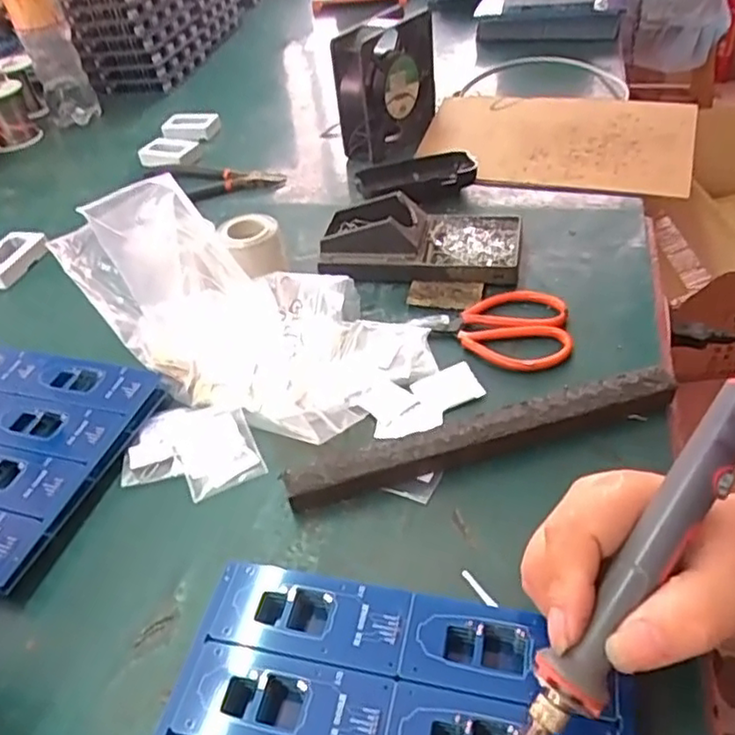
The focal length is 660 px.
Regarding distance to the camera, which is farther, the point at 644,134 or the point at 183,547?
the point at 644,134

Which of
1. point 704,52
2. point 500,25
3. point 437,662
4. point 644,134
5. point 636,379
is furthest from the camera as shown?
point 704,52

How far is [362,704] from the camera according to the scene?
278mm

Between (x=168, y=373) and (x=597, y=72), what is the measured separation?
65.0 centimetres

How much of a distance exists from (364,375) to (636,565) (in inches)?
9.31

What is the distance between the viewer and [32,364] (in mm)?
470

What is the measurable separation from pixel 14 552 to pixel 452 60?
0.863 m

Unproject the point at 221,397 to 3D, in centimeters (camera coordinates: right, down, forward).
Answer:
(-9.8, 2.0, 43.9)

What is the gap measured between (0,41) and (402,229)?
95.3 centimetres

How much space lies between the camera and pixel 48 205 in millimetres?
688

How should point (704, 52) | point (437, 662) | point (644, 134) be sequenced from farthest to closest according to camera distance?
point (704, 52)
point (644, 134)
point (437, 662)

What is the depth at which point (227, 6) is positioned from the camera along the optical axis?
3.631 feet

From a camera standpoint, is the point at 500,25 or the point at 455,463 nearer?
the point at 455,463

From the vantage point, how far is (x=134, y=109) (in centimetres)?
87.9

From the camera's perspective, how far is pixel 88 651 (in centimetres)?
32.7

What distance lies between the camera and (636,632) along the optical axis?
229 millimetres

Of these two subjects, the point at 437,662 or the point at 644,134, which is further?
the point at 644,134

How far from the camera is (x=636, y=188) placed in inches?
22.74

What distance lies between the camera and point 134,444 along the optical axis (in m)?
0.420

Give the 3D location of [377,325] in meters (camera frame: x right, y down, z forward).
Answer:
(0.007, -0.031, 0.480)

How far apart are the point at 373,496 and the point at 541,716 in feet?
0.529

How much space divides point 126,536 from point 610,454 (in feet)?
0.938

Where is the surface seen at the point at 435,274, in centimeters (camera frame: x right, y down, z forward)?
(5.3, -7.3, 51.3)
